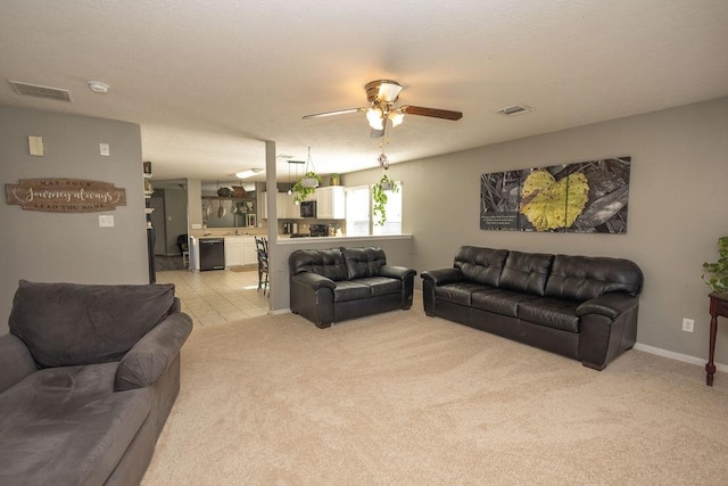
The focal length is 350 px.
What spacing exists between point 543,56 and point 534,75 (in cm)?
33

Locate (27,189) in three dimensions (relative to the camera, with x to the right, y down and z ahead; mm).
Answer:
(-3348, -533, 3473)

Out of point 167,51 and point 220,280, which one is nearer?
point 167,51

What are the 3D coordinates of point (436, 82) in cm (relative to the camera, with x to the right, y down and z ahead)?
(57, -127, 276)

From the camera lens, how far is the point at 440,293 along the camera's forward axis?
180 inches

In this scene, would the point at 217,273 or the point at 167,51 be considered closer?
the point at 167,51

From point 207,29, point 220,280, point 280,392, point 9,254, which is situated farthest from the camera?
point 220,280

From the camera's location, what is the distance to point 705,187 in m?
3.21

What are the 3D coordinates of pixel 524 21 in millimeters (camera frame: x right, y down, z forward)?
(878, -1210, 1901)

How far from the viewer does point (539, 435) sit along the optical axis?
2.20m

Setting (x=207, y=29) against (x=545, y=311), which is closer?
(x=207, y=29)

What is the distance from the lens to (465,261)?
5000 millimetres

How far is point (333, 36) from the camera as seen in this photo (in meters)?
2.06

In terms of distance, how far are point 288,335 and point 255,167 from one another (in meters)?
4.42

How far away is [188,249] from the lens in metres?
9.40

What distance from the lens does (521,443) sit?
2.12 m

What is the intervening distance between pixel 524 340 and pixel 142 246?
14.6 ft

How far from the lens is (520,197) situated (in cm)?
468

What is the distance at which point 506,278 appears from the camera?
173 inches

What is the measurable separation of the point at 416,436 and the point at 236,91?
2968 millimetres

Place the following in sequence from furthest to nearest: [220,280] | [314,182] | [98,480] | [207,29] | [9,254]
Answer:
[220,280], [314,182], [9,254], [207,29], [98,480]

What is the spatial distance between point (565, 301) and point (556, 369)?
3.08 ft

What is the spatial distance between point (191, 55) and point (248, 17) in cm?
67
